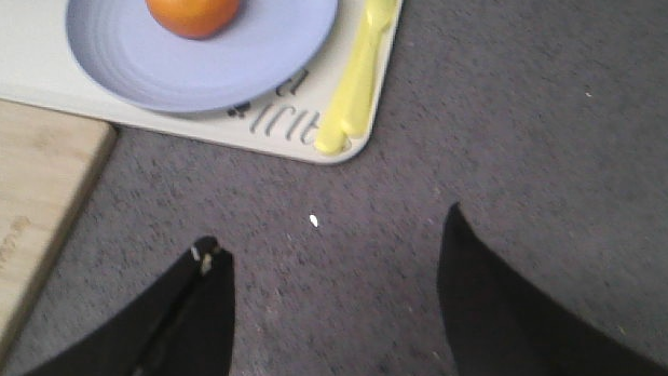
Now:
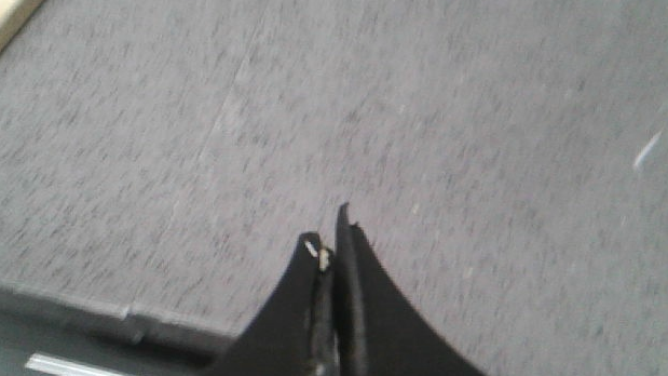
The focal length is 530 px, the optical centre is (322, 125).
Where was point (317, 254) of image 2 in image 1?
on the gripper
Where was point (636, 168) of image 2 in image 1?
out of view
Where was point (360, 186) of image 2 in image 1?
out of view
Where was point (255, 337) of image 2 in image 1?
on the gripper
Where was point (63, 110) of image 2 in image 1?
hidden
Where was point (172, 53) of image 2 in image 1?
hidden
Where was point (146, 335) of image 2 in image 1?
out of view
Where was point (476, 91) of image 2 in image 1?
hidden
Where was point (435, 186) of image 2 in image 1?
out of view
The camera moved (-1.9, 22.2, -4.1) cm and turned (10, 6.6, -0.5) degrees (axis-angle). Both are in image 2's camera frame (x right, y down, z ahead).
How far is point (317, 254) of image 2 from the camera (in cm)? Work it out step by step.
In image 1: it moves with the camera, so can't triangulate
Depth by eye ≈ 10.0 cm
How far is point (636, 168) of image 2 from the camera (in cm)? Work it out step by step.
In image 1: out of view, so can't triangulate
Depth by eye ≈ 33.8 cm
